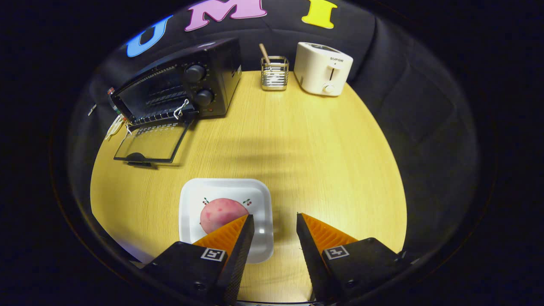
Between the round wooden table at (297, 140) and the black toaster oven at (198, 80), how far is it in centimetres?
Measured point to point, the black toaster oven at (198, 80) and the round wooden table at (297, 140) are 23.7 cm apart.
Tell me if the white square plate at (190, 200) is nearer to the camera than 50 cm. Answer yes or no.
yes
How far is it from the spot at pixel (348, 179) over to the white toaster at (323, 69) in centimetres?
The distance separating the spot at pixel (348, 179) and the white toaster at (323, 69) is roughly 29.8 cm.
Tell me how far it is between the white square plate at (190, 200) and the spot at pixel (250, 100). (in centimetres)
Straight-line distance, the white square plate at (190, 200) to the spot at pixel (250, 100): 29.2 cm.
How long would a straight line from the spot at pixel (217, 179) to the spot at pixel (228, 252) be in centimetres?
The spot at pixel (228, 252) lies at a distance from the spot at pixel (217, 179) of about 15.6 cm.
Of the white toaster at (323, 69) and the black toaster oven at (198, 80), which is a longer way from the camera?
Of the white toaster at (323, 69) and the black toaster oven at (198, 80), the one farther from the camera is the white toaster.
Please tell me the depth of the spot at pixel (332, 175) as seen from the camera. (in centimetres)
The spot at pixel (332, 175) has a depth from the camera of 23.7 cm.
